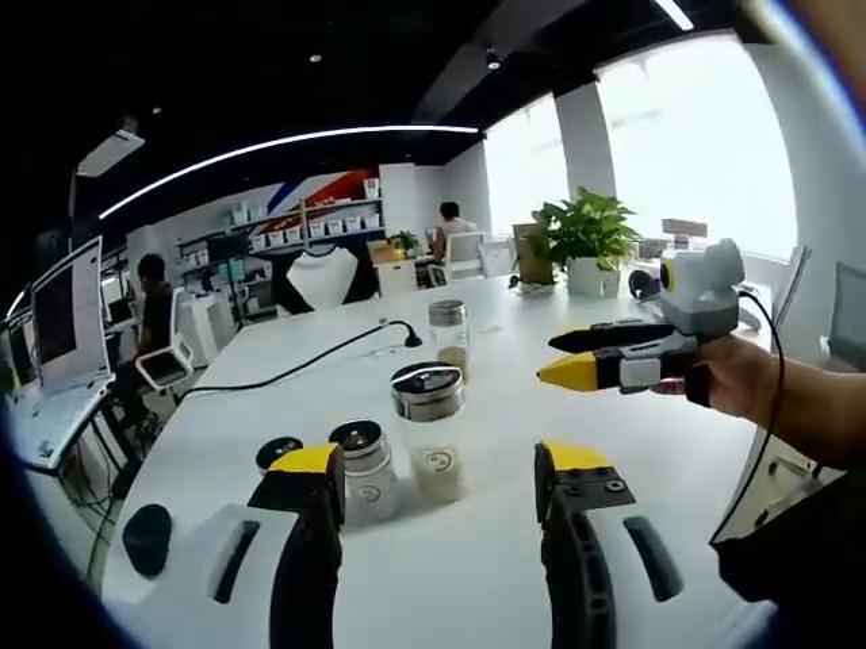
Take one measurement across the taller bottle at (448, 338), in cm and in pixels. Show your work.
Physical span ≈ 5.4 cm
Edge pixels: (430, 340), (467, 338)
Apparent span = √((467 − 430)² + (340 − 338)²) = 37 px
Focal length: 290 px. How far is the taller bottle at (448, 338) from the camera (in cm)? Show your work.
Distance from the camera = focal length × physical span / apparent span = 290 × 5.4 / 37 = 42.3 cm
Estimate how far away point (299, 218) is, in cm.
441.3
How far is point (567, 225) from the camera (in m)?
0.850
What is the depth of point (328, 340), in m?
0.708
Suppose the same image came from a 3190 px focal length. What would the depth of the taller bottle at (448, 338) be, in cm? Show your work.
Distance from the camera = focal length × physical span / apparent span = 3190 × 5.4 / 37 = 465.6 cm
